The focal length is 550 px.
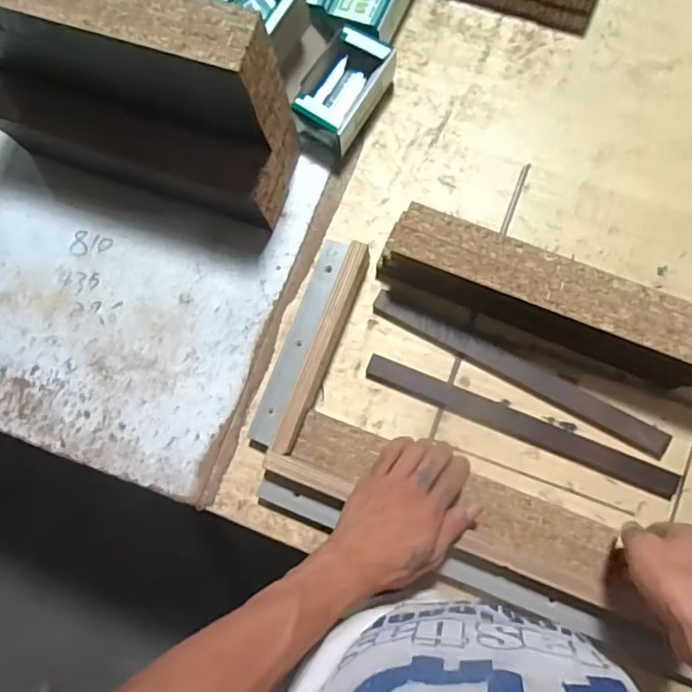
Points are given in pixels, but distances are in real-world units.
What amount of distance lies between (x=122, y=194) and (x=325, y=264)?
0.24m

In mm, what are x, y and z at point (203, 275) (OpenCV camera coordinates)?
(-155, -75, 590)

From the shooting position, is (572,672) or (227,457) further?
(227,457)

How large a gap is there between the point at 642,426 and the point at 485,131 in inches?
13.39

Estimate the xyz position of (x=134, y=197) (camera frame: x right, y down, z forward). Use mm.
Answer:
(-233, -162, 598)

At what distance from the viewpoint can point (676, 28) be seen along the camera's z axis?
0.59 meters

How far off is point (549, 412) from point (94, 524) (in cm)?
134.3

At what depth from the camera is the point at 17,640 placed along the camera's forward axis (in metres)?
1.37

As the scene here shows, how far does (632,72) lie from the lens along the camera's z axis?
1.939 feet

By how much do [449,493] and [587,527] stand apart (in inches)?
5.40

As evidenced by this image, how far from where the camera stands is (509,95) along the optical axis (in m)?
0.60

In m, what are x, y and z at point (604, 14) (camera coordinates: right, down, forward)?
(0.274, -0.352, 0.602)

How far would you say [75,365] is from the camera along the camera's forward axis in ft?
1.90

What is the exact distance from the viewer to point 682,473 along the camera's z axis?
525 millimetres

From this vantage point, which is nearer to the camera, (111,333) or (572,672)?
(572,672)

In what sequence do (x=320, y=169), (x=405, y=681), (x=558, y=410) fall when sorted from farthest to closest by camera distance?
(x=320, y=169), (x=558, y=410), (x=405, y=681)

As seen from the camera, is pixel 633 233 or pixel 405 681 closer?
pixel 405 681

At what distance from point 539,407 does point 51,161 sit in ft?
1.91

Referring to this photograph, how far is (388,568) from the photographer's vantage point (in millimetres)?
440

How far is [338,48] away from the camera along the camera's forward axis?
0.58 m

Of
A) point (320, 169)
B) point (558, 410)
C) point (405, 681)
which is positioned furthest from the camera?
point (320, 169)

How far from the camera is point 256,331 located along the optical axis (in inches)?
22.71

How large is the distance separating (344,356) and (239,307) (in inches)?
4.85
